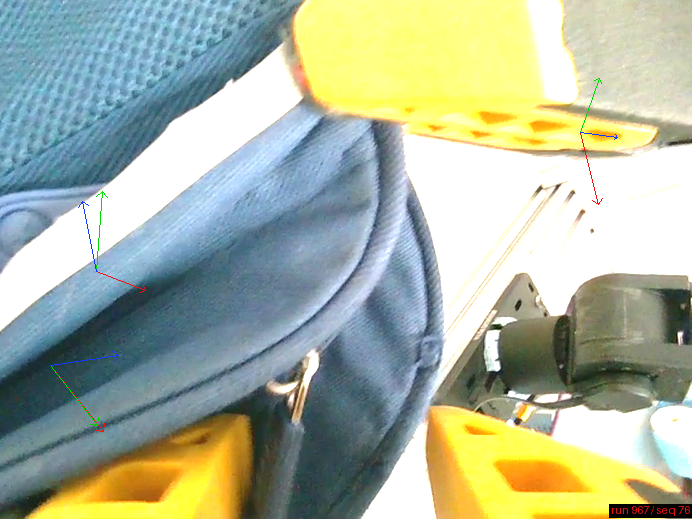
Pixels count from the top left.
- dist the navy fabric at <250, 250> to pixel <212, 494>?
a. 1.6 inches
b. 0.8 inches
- a.
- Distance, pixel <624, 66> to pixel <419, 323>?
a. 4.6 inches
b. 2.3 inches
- b.
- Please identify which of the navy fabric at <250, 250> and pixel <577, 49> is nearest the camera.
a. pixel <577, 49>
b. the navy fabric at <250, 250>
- a.
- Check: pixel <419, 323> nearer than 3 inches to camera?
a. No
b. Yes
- a.
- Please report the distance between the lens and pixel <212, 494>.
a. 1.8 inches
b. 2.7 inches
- b.
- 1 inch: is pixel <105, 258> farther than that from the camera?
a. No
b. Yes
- b.
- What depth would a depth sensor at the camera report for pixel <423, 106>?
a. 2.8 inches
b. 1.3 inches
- a.
